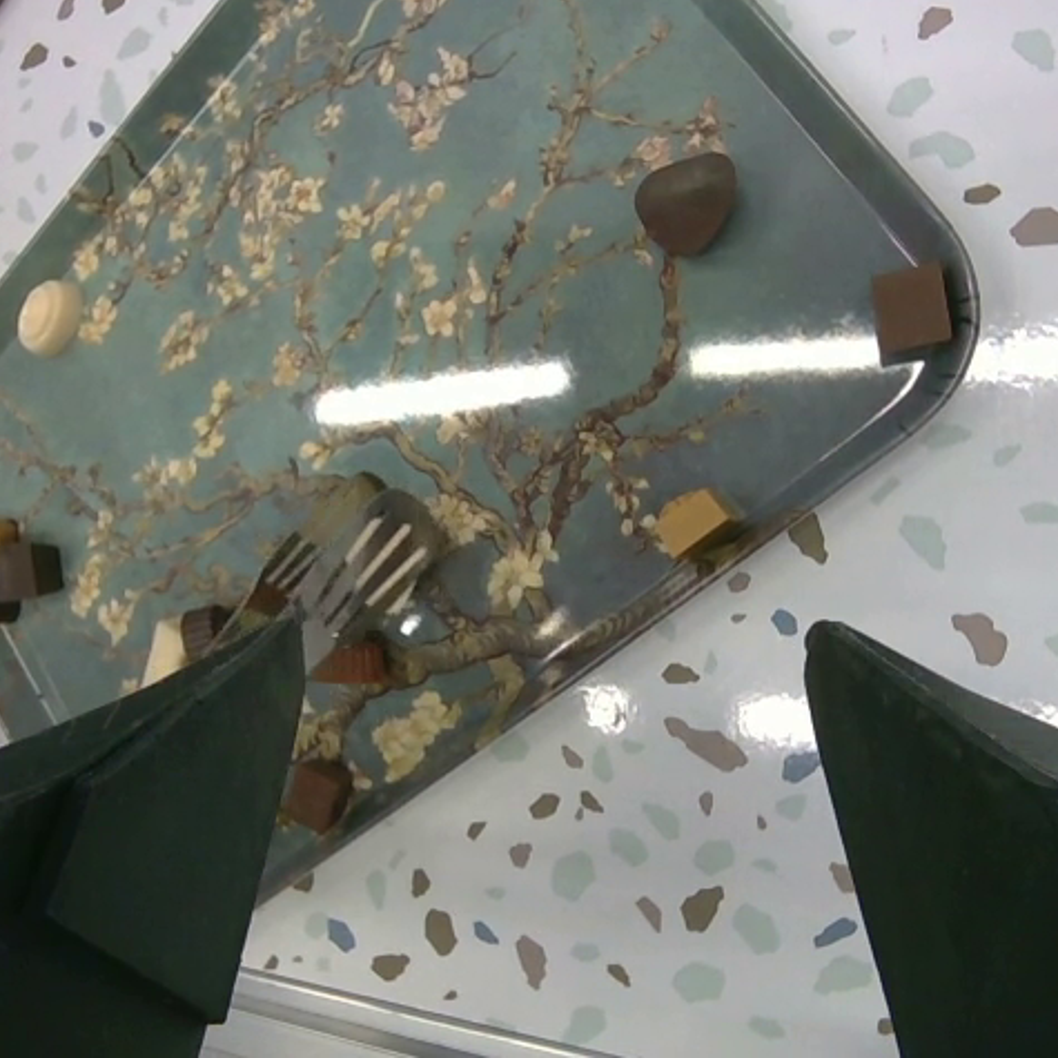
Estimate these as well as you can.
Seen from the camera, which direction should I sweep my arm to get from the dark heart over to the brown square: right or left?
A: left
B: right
B
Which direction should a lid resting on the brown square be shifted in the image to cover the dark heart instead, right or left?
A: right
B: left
B
